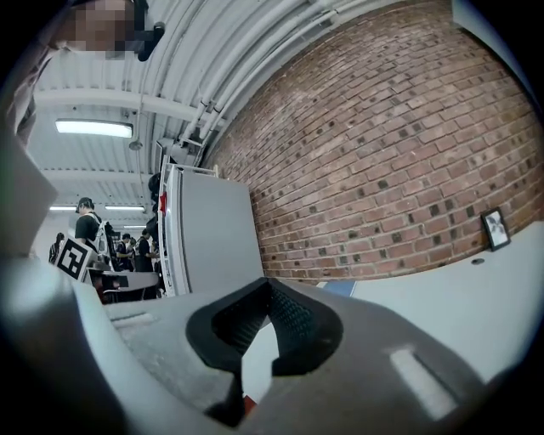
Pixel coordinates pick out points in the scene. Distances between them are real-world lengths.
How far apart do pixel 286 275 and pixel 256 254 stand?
0.250m

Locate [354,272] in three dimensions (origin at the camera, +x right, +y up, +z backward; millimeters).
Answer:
(407, -267, -527)

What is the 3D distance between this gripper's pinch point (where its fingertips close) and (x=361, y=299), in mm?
485

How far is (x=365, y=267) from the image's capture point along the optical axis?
49.3 centimetres

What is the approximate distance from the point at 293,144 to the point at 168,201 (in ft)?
2.752

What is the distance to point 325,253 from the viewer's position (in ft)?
2.087

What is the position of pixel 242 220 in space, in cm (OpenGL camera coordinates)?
(-18.5, -2.4, -86.7)

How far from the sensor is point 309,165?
0.693m

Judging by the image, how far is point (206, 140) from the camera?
1.521m

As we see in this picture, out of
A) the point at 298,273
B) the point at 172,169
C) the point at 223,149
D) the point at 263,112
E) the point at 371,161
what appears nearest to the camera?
the point at 371,161

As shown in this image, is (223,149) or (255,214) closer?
(255,214)

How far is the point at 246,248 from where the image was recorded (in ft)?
2.708

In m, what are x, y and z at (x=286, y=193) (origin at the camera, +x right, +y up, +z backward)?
(0.106, 0.153, -0.816)

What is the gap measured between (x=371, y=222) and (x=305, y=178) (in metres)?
0.418

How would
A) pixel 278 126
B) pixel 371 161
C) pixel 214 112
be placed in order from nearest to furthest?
pixel 371 161
pixel 278 126
pixel 214 112

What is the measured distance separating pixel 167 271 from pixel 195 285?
1.804ft

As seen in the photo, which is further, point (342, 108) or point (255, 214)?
point (255, 214)

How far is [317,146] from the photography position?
65.3 centimetres

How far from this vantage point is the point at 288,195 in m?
0.802

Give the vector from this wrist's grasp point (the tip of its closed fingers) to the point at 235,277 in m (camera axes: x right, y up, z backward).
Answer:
(-0.198, -0.305, -0.600)

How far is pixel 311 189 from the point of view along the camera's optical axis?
2.270 ft

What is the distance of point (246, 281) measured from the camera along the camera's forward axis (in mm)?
752

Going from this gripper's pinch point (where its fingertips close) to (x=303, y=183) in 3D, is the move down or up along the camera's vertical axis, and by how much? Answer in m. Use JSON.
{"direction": "up", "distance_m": 0.247}

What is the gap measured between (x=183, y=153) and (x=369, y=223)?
2382 mm

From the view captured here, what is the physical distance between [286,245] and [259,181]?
53.1cm

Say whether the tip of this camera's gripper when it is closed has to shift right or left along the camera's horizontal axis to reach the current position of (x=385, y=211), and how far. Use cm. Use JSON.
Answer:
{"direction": "right", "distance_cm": 50.2}

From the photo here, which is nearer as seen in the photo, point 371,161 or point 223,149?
point 371,161
